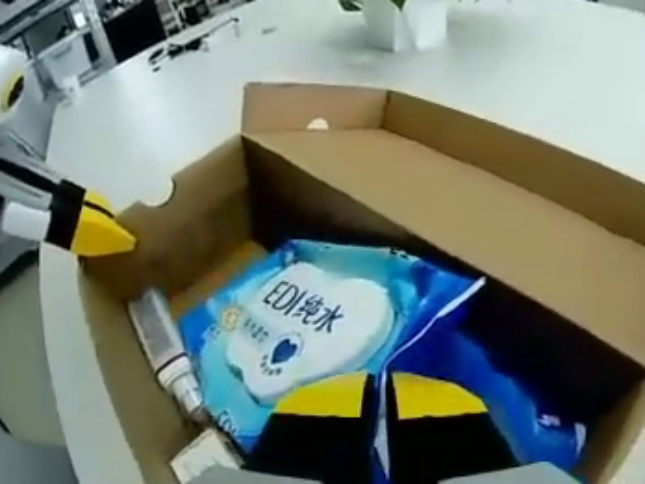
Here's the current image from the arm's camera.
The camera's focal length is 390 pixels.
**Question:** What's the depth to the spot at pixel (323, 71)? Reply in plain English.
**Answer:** Roughly 580 mm from the viewpoint.

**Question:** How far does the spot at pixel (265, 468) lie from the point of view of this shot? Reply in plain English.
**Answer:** About 71 mm.

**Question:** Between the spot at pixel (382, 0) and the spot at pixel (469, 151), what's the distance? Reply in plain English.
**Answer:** ~354 mm

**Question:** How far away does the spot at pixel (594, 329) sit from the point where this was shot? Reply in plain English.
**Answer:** Depth: 114 mm.

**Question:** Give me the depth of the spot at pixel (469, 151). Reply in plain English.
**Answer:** Estimated at 298 mm.

